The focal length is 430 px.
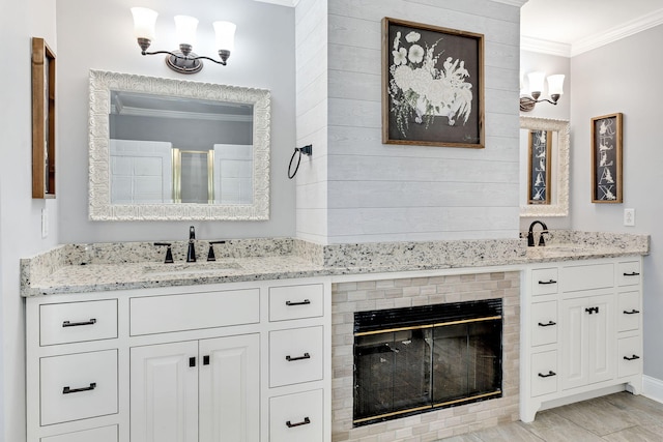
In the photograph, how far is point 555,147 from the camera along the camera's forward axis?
3.54 meters

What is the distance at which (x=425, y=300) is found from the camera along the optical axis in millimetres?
2379

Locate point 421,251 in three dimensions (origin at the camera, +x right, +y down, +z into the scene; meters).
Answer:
(0.50, 0.17, 2.41)

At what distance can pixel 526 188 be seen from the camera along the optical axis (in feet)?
11.3

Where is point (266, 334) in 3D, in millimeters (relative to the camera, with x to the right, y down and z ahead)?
(-305, 536, 2033)

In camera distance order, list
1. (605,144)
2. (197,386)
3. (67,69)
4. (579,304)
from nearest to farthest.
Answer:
(197,386)
(67,69)
(579,304)
(605,144)

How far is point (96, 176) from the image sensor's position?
2.32m

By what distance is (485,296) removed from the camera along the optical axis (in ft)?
8.34

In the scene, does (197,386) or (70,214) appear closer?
(197,386)

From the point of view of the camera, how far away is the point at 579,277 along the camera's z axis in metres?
2.74

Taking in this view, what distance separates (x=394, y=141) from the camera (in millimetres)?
2352

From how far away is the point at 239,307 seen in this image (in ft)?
6.52

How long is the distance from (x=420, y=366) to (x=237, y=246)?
125 centimetres

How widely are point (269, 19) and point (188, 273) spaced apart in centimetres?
162

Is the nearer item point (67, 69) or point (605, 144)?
point (67, 69)

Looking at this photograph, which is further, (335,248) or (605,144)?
(605,144)

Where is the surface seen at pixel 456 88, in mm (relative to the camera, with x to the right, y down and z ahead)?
(729, -774, 2523)

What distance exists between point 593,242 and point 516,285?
1230 mm

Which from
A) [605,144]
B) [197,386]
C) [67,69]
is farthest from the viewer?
[605,144]

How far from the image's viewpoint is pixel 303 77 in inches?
102

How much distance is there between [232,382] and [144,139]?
4.58ft

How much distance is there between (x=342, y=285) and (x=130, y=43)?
1.76 metres

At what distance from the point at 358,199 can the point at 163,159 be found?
1129 mm
